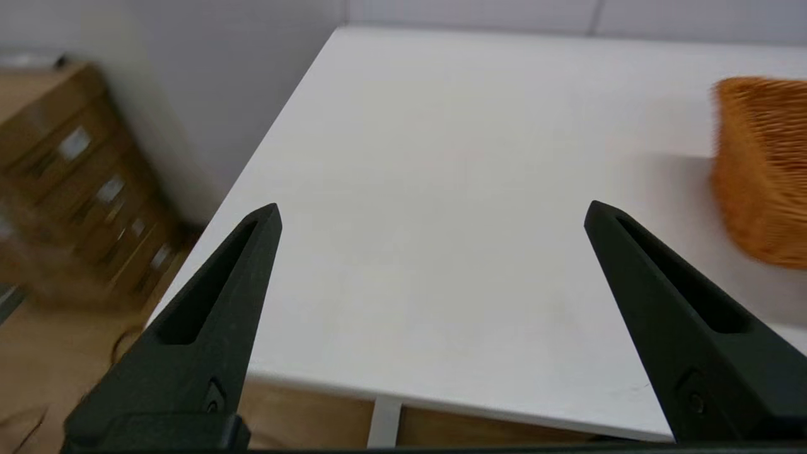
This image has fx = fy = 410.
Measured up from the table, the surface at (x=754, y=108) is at 6.6 centimeters.
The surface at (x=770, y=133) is 4.3 centimeters above the table.
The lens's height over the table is 28.8 centimeters.
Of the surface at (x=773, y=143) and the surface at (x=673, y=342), the surface at (x=673, y=342) is higher.
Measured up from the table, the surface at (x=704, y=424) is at 20.8 centimeters.
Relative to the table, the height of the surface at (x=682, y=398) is 20.4 centimeters.
